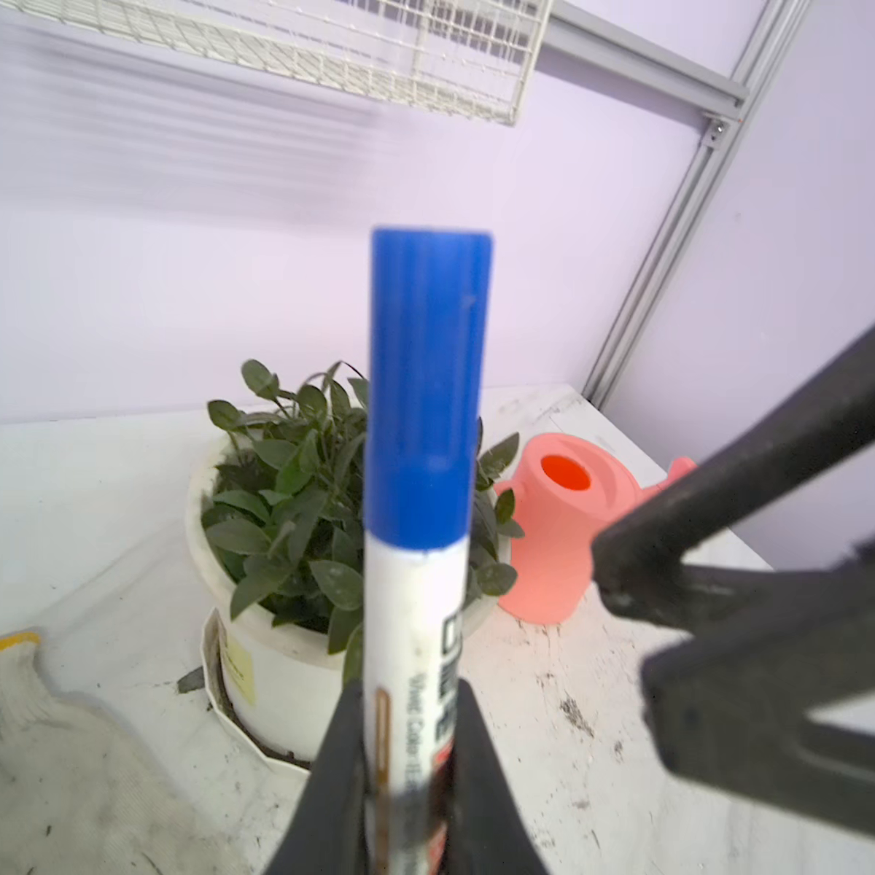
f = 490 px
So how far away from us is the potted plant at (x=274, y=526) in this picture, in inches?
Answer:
~8 inches
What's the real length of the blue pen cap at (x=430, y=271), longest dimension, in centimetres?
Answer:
~3 centimetres
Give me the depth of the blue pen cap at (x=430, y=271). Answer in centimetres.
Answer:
~5 centimetres
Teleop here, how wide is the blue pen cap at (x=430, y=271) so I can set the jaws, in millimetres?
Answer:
~12 millimetres
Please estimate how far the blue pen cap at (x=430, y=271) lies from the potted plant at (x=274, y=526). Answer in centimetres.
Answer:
~16 centimetres
